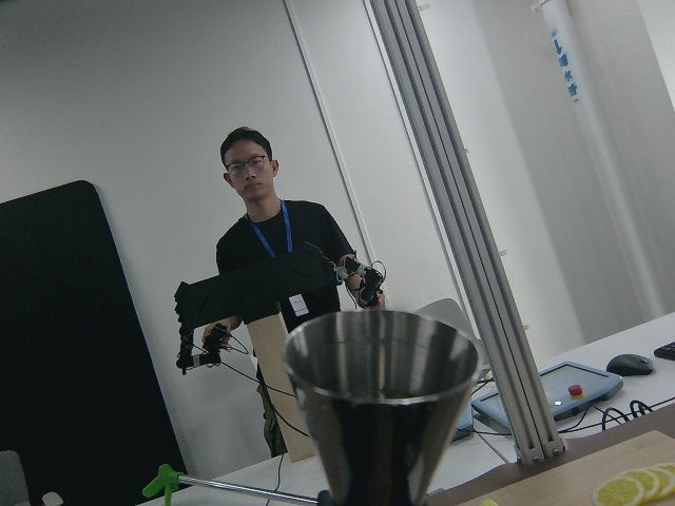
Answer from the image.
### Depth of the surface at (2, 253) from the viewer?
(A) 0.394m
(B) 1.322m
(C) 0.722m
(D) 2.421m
D

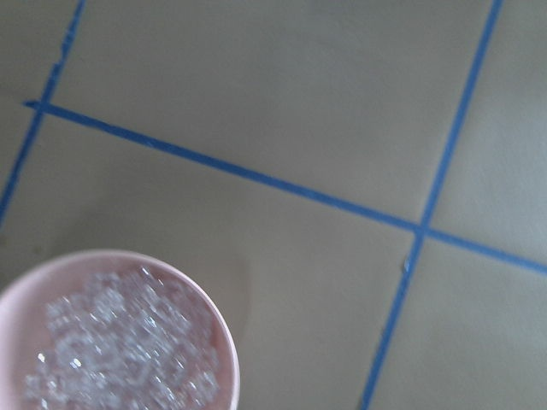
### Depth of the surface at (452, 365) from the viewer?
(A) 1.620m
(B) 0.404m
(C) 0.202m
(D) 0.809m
B

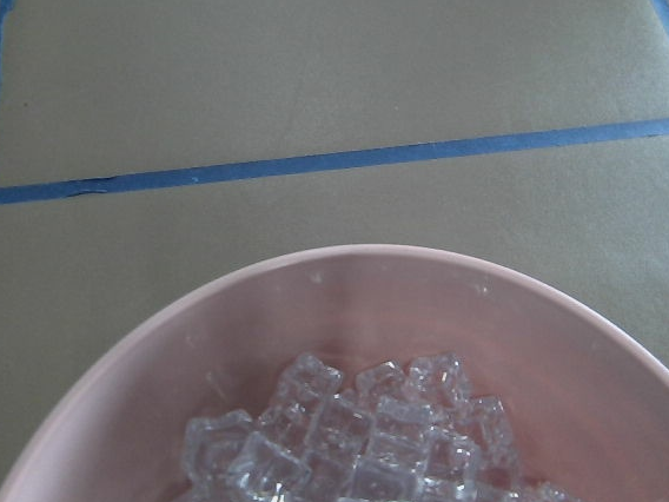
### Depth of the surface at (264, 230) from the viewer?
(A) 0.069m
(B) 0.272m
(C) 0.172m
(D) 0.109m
B

